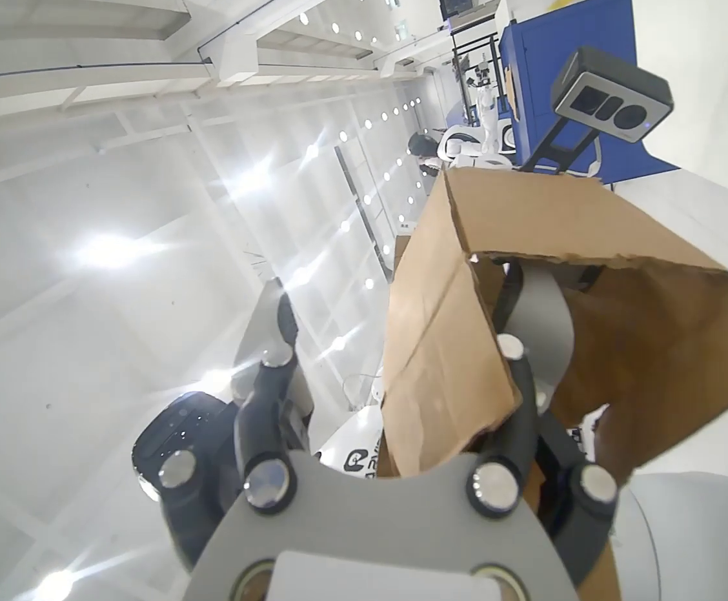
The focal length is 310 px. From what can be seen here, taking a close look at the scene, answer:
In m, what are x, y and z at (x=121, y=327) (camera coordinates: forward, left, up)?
(3.037, 2.361, -0.266)

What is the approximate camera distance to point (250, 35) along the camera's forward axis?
349.2 cm

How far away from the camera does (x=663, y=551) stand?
30.2cm

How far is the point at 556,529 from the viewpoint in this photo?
2.53 inches

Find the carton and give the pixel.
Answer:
(445, 334)

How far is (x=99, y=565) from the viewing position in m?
2.667

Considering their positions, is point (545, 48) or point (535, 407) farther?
point (545, 48)

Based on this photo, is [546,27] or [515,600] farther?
[546,27]

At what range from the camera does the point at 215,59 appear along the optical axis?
357.9 cm

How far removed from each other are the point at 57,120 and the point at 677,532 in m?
4.545

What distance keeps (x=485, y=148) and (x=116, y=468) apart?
13.570 feet

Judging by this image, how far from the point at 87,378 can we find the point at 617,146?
4.045 metres

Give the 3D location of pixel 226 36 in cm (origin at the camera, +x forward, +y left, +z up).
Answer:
(347.0, 169.9, 326.6)

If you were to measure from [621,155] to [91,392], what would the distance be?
406.8cm

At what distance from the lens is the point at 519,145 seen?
1.342m

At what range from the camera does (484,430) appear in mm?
77

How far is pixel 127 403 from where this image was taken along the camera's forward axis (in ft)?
9.884

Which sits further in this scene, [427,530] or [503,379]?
[503,379]
